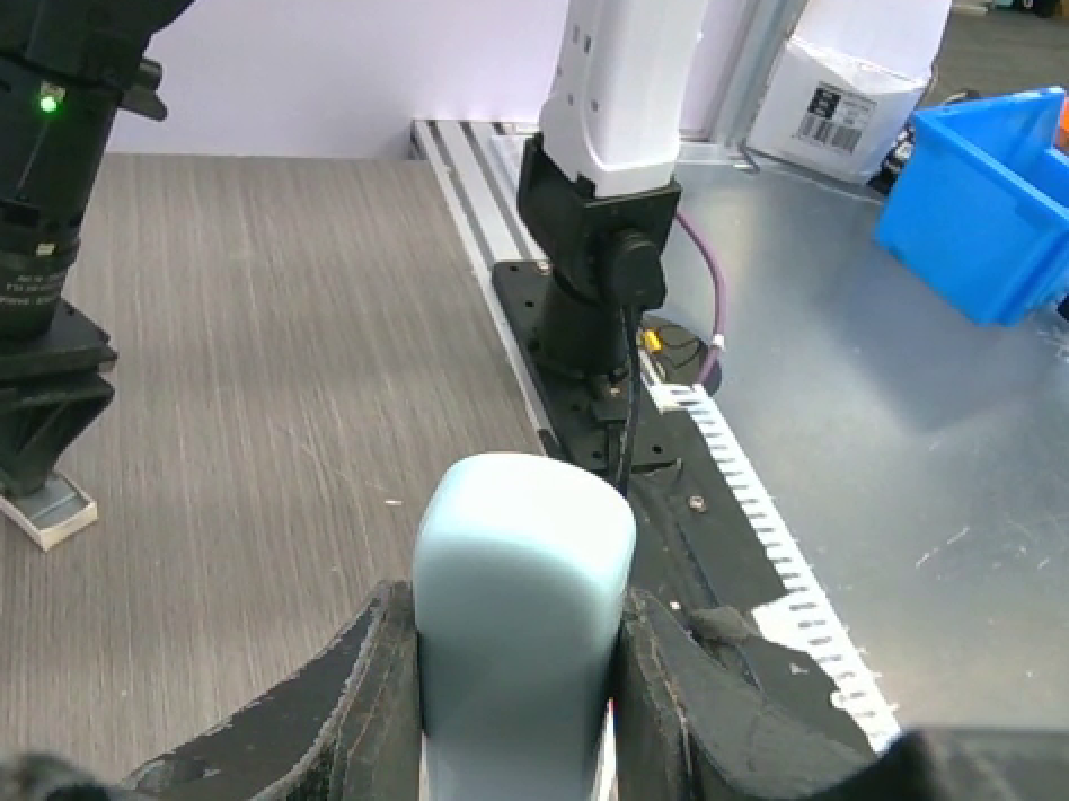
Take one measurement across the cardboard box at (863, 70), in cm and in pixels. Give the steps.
Real size: about 12.4 cm
Edges: (788, 43), (924, 92)
Size in pixels = sqrt((924 - 788)^2 + (92 - 43)^2) = 145 px
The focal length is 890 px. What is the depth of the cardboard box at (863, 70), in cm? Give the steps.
Distance from the camera = focal length * real size / size in pixels = 890 * 12.4 / 145 = 76.1 cm
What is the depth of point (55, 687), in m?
0.378
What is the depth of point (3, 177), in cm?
30.2
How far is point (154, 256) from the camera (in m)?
0.577
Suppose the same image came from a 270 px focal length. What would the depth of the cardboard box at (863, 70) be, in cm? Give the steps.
Distance from the camera = focal length * real size / size in pixels = 270 * 12.4 / 145 = 23.1 cm
